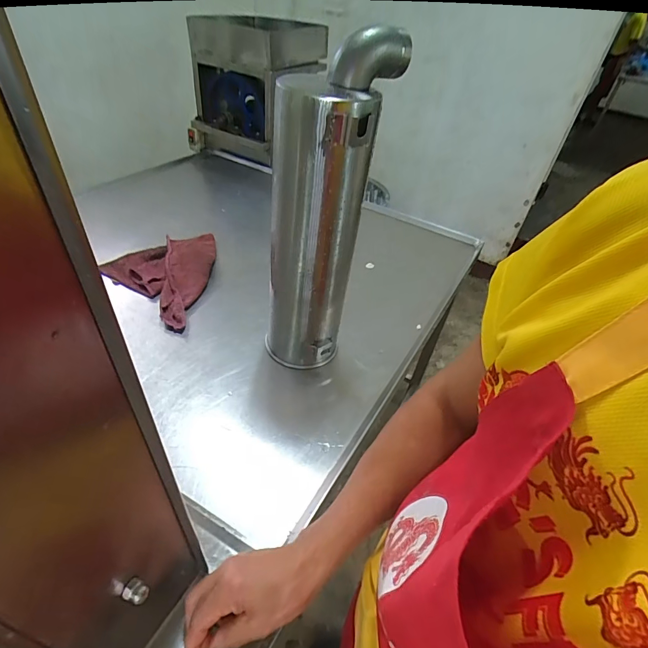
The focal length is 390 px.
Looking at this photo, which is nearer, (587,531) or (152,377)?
(587,531)

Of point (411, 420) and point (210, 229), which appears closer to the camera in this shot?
point (411, 420)

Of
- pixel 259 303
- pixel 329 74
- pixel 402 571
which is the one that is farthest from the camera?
pixel 259 303

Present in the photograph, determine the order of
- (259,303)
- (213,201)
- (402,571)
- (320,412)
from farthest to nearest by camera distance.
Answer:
(213,201)
(259,303)
(320,412)
(402,571)

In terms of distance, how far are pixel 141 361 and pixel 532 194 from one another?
7.505 feet

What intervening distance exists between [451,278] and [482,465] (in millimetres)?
919

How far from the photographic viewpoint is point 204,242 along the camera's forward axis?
1003 millimetres

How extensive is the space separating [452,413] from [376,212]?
950mm

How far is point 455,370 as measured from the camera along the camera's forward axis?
41.5 cm

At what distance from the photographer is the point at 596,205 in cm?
23.2

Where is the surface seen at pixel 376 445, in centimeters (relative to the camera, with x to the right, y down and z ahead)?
(5.8, 13.5, 43.3)

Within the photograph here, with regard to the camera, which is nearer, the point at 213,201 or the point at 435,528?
the point at 435,528

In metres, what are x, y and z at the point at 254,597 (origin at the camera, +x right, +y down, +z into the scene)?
(-0.067, 0.261, 0.375)

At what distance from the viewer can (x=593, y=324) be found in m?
0.20

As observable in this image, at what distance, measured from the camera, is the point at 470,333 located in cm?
215.6

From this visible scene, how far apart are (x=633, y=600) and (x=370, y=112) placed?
49.9 cm

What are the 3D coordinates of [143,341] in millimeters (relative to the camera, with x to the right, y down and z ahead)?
(-349, 34, 756)

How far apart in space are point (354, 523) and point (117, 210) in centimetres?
123.2

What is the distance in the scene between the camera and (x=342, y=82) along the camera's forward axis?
1.624ft

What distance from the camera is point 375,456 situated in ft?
1.40

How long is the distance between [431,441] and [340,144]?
359mm

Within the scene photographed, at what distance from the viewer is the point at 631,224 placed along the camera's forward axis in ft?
0.71

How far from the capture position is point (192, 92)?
1350mm
